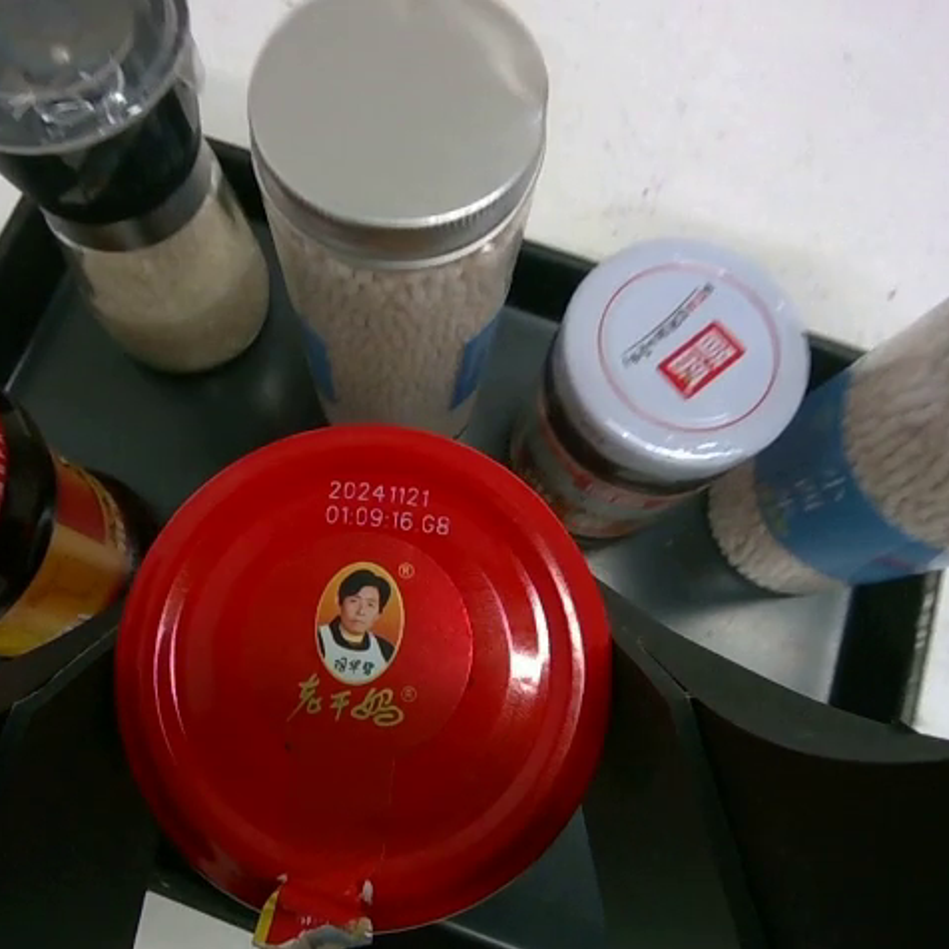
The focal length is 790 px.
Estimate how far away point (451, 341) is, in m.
0.193
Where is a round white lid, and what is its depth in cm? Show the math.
Position in the image: (682, 347)
Edge pixels: (569, 305), (790, 416)
Size in the image = √((790 - 569)² + (416 - 305)²) = 247 px
True size ≈ 6.0 cm
Distance from the camera = focal length · true size / size in the image = 790 · 6.0 / 247 = 19.2 cm
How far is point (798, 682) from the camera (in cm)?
26.6
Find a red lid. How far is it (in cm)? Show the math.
Position in the image: (363, 646)
Edge pixels: (123, 628), (605, 720)
Size in the image = √((605 - 123)² + (720 - 628)²) = 491 px
True size ≈ 6.4 cm
Distance from the camera = focal length · true size / size in the image = 790 · 6.4 / 491 = 10.3 cm
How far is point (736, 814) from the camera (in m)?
0.069
